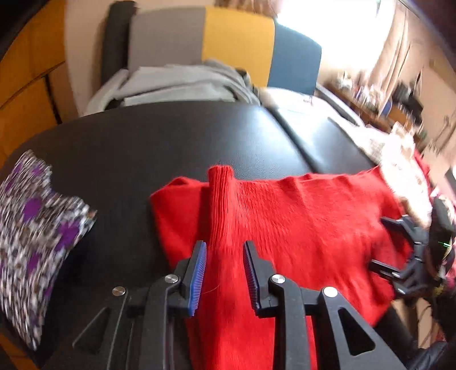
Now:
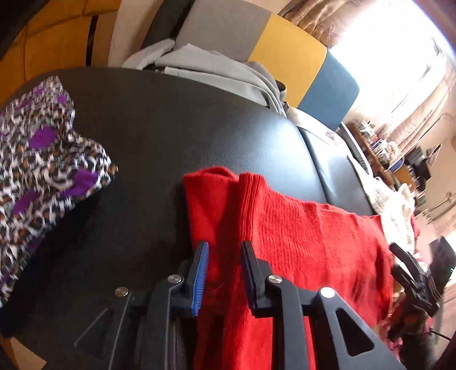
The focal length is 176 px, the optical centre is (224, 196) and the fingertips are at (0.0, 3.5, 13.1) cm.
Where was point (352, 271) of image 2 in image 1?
[355, 236]
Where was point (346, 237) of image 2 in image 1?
[339, 202]
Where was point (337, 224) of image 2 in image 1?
[323, 191]
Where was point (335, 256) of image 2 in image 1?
[327, 226]
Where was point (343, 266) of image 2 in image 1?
[342, 234]
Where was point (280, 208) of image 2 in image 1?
[250, 193]
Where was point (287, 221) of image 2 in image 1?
[261, 204]
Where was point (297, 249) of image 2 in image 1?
[276, 229]
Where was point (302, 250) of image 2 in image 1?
[283, 229]
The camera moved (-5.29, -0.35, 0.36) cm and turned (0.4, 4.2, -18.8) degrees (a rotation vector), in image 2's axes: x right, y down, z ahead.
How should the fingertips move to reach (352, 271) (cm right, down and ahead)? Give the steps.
Match in image 1: (355, 236)
Lens distortion: too large to triangulate
Depth ≈ 17.3 cm
Right of the camera ≈ 17.1 cm
Down from the camera ≈ 10.1 cm
From the fingertips = (right, down, depth) - fingertips = (17.1, 10.1, 17.3) - (0.0, 3.5, 13.1) = (17.1, 6.6, 4.2) cm
Is that point where the fingertips would close? no
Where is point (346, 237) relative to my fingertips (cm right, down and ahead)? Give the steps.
Match in image 1: (339, 202)
Lens distortion: too large to triangulate
Depth ≈ 20.1 cm
Right of the camera ≈ 17.4 cm
Down from the camera ≈ 5.9 cm
From the fingertips = (right, down, depth) - fingertips = (17.4, 5.9, 20.1) - (0.0, 3.5, 13.1) = (17.4, 2.4, 7.0) cm
Is that point where the fingertips would close? no
